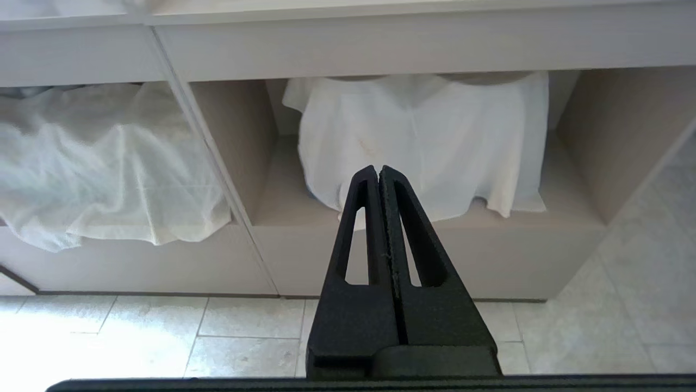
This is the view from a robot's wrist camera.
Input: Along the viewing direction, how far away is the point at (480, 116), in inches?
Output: 26.6 inches
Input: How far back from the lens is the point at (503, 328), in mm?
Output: 1049 millimetres
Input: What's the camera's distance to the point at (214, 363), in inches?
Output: 41.5 inches
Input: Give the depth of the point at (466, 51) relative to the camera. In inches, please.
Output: 19.8 inches
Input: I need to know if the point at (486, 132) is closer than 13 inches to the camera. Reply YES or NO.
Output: NO
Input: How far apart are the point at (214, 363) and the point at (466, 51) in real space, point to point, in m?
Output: 1.059 metres
